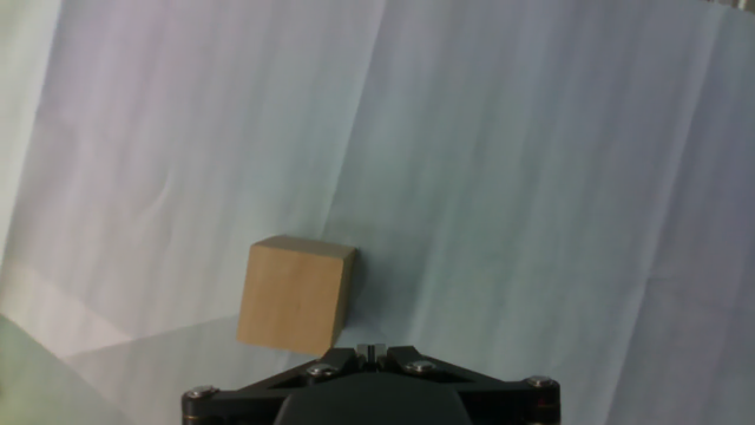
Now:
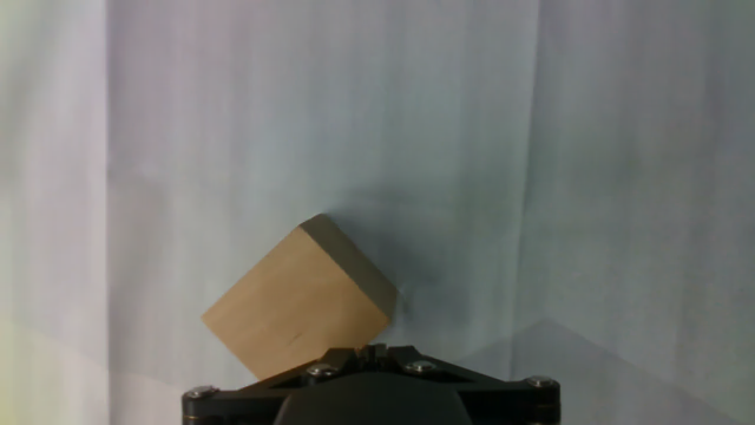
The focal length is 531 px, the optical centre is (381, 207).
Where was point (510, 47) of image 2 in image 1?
[345, 85]
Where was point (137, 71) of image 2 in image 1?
[75, 43]
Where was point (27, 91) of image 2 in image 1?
out of view
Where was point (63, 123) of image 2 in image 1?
[14, 69]
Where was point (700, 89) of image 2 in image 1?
[472, 144]
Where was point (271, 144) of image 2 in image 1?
[160, 117]
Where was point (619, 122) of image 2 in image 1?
[412, 155]
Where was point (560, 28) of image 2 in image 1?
[382, 80]
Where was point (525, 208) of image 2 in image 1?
[334, 203]
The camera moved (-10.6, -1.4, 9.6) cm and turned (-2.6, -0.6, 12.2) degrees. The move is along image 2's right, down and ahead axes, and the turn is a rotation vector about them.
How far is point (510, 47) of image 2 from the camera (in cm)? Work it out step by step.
Same point in image 1: (345, 85)
Lens distortion: small
With the camera's turn undone = (345, 85) rotated by (2.6, 0.6, -12.2) degrees = (322, 70)
Shift in x = 322 - 510 = -188 px
Pixels from centre = 322 - 381 = -59 px
Depth = (focal length * move right - pixels from centre * move ahead) / shift = (531 * (-10.6) - (-59) * 9.6) / (-188) = (-5628.6 - (-566.4)) / (-188) = -5062.2 / (-188) = 26.9 cm
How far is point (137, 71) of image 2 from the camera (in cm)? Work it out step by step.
Same point in image 1: (75, 43)
Lens distortion: small
With the camera's turn undone = (75, 43) rotated by (2.6, 0.6, -12.2) degrees = (48, 86)
Shift in x = 48 - 137 = -89 px
Pixels from centre = 48 - 381 = -333 px
Depth = (focal length * move right - pixels from centre * move ahead) / shift = (531 * (-10.6) - (-333) * 9.6) / (-89) = (-5628.6 - (-3196.8)) / (-89) = -2431.8 / (-89) = 27.3 cm
